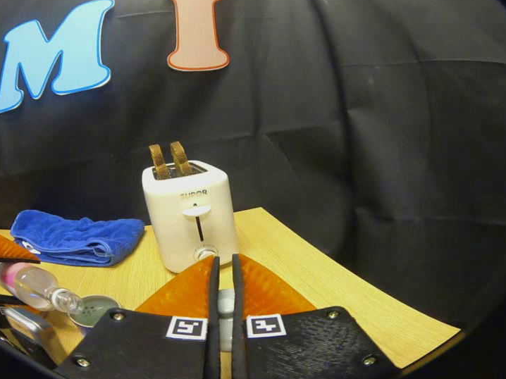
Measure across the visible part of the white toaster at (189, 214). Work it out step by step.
Actual size ≈ 11.6 cm
Opposite edges: (150, 222), (231, 207)
Apparent size = √((231 − 150)² + (222 − 207)²) = 82 px
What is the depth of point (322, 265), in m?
0.273
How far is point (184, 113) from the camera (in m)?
0.505
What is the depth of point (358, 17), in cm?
37.4
